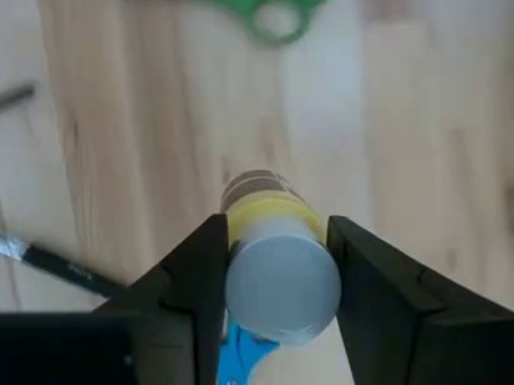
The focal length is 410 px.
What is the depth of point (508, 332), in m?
0.04
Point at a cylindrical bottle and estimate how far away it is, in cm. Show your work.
Location: (283, 275)
Endpoints: (230, 259), (329, 254)
Apparent size = √((329 - 230)² + (259 - 254)²) = 99 px
Real size ≈ 2.1 cm
Depth = focal length × real size / apparent size = 410 × 2.1 / 99 = 8.7 cm
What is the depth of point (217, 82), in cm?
22.7
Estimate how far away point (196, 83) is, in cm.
22.8
